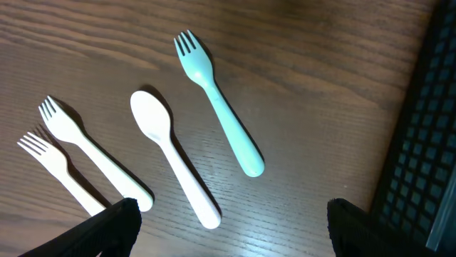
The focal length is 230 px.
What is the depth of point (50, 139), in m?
0.248
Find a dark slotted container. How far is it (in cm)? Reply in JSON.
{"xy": [420, 157], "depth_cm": 19.1}
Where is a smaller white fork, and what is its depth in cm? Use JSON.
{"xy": [57, 171], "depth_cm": 24.8}
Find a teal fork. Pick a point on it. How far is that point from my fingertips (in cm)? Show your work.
Where the fingertips would meet: pixel (227, 211), depth ≈ 9.5 cm
Teal fork: pixel (221, 118), depth ≈ 23.0 cm
Ahead = object depth − fingertip depth = 23.0 − 9.5 = 13.5 cm
Right of the fingertips ≈ -0.8 cm
Down from the fingertips ≈ -4.4 cm
Straight-line distance = √(ahead² + right² + down²) = √(13.5² + (-0.8)² + (-4.4)²) = 14.2 cm
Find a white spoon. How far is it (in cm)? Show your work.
Position in the image: (173, 165)
Edge pixels: (138, 91), (209, 229)
Size in pixels = √((209 − 138)² + (229 − 91)²) = 155 px
Physical size ≈ 15.9 cm
Depth = focal length × physical size / size in pixels = 230 × 15.9 / 155 = 23.6 cm
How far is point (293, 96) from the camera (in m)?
0.229
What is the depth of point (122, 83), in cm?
23.7
